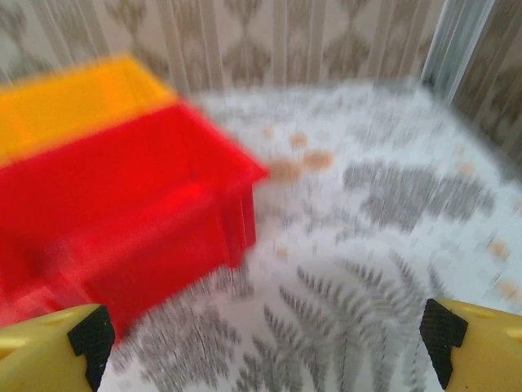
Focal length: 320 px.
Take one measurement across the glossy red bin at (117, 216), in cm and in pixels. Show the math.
Real size ~ 13.0 cm
Opposite edges: (92, 136), (154, 304)
Apparent size = sqrt((154 - 92)**2 + (304 - 136)**2) = 179 px
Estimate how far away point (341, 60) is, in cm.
45.4
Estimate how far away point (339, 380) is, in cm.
18.1
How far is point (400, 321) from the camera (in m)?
0.204
